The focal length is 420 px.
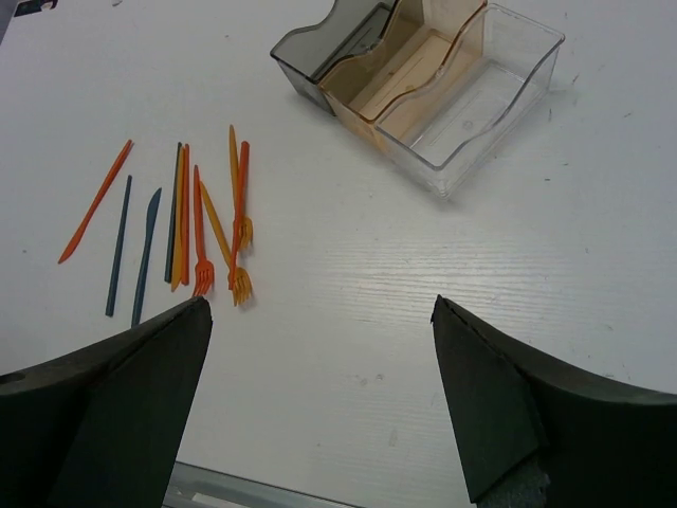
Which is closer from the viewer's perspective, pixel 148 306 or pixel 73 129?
pixel 148 306

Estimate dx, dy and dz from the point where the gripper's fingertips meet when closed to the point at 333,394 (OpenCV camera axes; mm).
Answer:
(2, 105, 228)

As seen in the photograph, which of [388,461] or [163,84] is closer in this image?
[388,461]

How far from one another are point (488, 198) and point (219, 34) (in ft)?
1.44

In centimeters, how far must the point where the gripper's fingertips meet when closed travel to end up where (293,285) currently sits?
27.5

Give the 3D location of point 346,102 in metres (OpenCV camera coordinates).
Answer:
(0.008, -0.174, 0.454)

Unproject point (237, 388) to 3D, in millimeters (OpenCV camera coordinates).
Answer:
(-100, 127, 408)

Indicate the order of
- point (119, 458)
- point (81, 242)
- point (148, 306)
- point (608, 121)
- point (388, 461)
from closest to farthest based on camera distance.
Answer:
point (119, 458)
point (388, 461)
point (608, 121)
point (148, 306)
point (81, 242)

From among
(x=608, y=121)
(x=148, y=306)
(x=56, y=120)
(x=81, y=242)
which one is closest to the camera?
(x=608, y=121)

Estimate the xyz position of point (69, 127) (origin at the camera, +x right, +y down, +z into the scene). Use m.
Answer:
(-0.405, -0.200, 0.616)

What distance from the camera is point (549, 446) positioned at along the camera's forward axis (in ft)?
0.23

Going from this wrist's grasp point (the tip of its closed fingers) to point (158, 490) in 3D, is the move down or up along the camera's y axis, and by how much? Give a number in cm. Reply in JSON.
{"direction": "down", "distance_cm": 4.4}

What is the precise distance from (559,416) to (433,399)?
0.30m

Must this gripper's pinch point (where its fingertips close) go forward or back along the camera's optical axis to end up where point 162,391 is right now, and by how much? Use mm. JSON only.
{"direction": "back", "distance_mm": 41}

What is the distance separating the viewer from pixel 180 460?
15.94 inches

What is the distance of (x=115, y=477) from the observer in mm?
87

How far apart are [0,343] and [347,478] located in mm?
485

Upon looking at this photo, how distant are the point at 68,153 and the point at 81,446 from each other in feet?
2.15

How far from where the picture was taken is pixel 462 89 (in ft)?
1.39

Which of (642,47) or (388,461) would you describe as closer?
(388,461)

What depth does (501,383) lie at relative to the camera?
88mm

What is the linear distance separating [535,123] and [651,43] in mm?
123

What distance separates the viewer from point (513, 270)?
1.179 ft

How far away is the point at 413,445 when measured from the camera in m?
0.34

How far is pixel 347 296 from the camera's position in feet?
1.31

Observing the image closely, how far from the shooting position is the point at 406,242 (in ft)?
1.30
